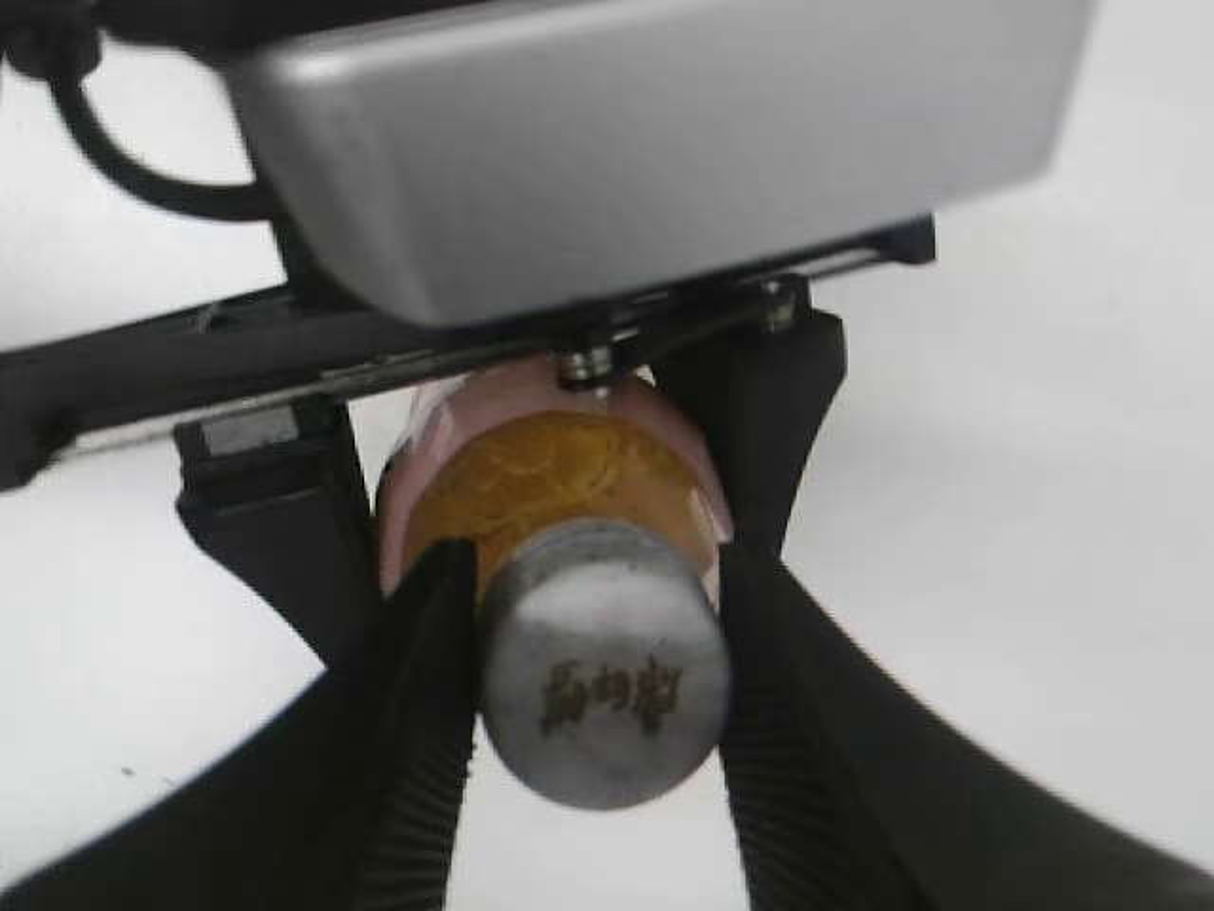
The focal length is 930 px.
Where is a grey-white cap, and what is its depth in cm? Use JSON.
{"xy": [604, 697], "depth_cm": 9.9}
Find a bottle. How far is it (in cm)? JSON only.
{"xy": [588, 501], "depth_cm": 13.0}
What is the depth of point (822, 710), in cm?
8.0
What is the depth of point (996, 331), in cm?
33.8
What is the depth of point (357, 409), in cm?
30.1
